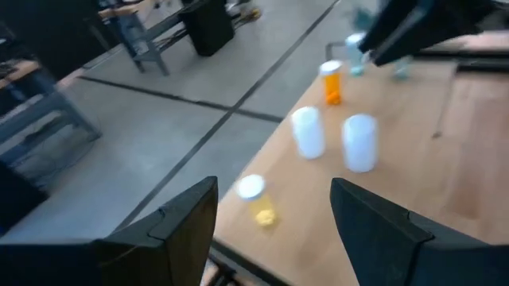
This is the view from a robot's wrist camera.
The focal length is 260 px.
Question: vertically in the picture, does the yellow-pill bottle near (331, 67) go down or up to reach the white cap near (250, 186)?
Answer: down

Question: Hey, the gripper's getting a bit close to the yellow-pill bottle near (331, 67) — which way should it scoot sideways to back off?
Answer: left

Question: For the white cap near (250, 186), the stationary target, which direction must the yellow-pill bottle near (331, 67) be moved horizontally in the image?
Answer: left

